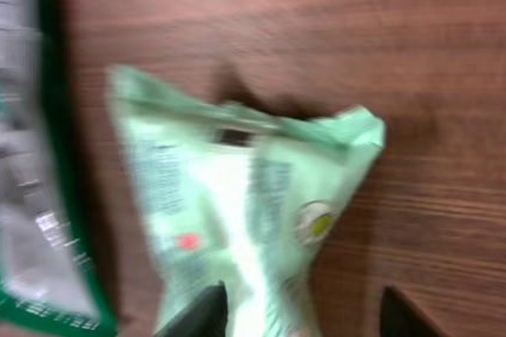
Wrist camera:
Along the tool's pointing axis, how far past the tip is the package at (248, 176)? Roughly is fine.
18 mm
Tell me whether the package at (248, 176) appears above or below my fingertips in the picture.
above
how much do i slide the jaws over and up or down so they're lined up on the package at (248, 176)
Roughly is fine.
left: 14 mm, up: 26 mm
